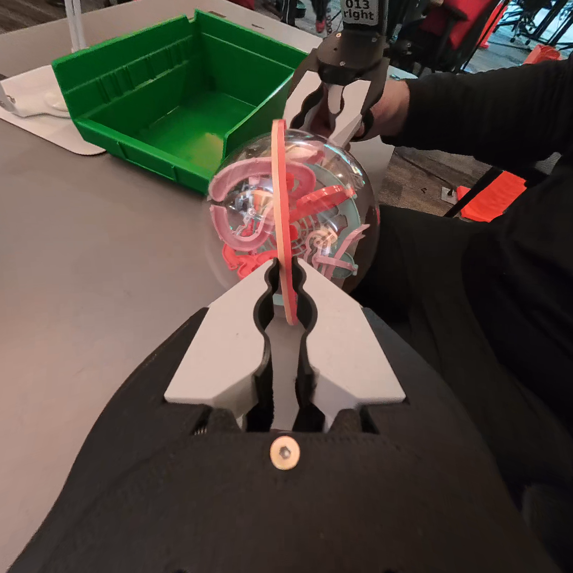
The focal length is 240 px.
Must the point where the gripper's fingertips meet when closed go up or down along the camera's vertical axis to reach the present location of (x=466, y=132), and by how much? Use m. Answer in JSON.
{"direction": "up", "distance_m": 0.208}

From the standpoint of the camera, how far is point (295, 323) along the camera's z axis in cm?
16.2

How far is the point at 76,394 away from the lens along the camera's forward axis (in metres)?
0.21

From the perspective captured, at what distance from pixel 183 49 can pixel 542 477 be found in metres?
0.75

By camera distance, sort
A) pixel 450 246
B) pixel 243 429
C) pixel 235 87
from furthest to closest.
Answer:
pixel 235 87
pixel 450 246
pixel 243 429

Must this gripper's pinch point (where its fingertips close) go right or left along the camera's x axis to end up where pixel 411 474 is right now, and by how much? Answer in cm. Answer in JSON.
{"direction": "right", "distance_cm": 2.4}

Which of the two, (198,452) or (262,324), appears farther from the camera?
(262,324)

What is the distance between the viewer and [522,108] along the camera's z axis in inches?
12.67

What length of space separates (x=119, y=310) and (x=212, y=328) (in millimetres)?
217

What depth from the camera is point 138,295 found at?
0.26 meters

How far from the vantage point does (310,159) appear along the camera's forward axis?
162 millimetres

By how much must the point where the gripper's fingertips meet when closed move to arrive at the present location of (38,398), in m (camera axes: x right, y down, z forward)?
(-0.208, 0.109, 0.050)

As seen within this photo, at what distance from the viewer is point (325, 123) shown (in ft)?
0.96

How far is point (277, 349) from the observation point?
25.5 centimetres

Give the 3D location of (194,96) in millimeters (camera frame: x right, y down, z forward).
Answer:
(-173, -357, 451)

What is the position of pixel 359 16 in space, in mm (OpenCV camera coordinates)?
(75, -278, 247)

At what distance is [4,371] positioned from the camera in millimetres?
207

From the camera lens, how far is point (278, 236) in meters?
0.13

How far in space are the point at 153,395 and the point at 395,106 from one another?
426mm

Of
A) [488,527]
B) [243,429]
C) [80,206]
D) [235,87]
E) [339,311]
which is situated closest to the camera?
[488,527]

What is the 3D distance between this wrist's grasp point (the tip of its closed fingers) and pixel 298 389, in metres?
0.14

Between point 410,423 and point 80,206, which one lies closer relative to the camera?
point 410,423

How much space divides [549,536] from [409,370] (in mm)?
243

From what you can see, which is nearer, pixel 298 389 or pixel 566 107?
pixel 298 389

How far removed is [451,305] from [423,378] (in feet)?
1.09

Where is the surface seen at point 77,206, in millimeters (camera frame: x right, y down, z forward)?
(-258, -100, 298)

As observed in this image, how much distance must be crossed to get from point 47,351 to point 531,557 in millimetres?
314
